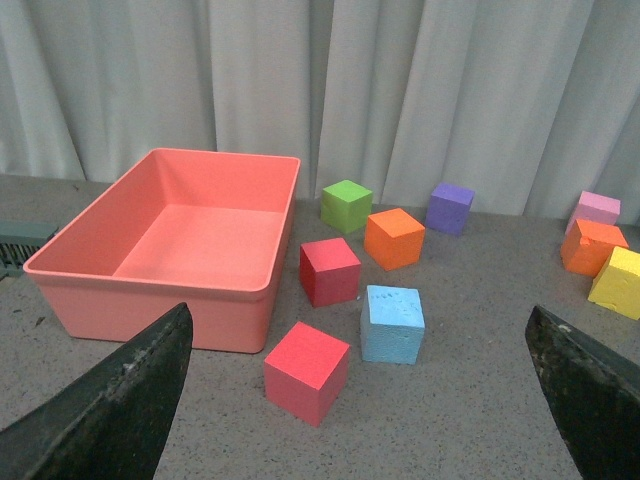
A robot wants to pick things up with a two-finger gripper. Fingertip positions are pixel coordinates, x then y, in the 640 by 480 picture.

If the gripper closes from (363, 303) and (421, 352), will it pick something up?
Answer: Yes

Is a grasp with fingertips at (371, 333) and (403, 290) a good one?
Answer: No

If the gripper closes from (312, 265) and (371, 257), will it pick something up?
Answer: No

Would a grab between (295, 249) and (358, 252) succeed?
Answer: No

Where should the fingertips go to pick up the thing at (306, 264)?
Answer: [[293, 272], [361, 274]]

